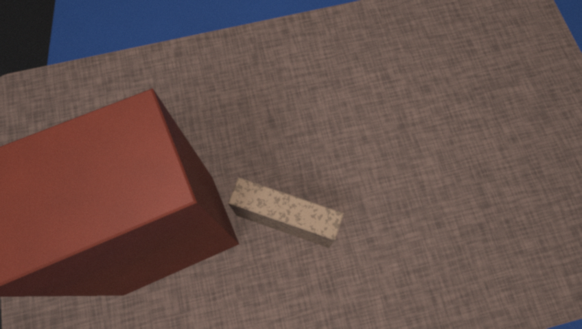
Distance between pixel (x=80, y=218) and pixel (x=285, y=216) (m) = 0.117 metres
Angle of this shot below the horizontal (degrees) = 73°
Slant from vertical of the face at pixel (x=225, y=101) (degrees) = 90°
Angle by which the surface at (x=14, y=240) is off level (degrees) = 0°
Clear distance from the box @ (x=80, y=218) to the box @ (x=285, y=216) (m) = 0.005 metres
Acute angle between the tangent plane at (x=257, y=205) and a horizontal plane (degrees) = 0°
